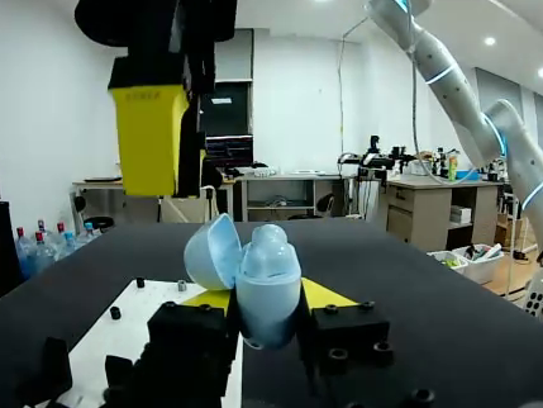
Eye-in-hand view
<question>whats closer to the camera the spot at pixel (101, 132) or the case at pixel (265, 283)</question>
<answer>the case at pixel (265, 283)</answer>
<question>Judge whether the spot at pixel (249, 121) lies more than 1 metre away from the camera. Yes or no?</question>
<answer>yes</answer>
<question>Between the case at pixel (265, 283) and the spot at pixel (248, 197), how far is it?</question>
<answer>approximately 2.59 metres</answer>
<question>ok so the spot at pixel (425, 306) and the spot at pixel (372, 193), which one is further away from the camera in this shot</question>
<answer>the spot at pixel (372, 193)</answer>
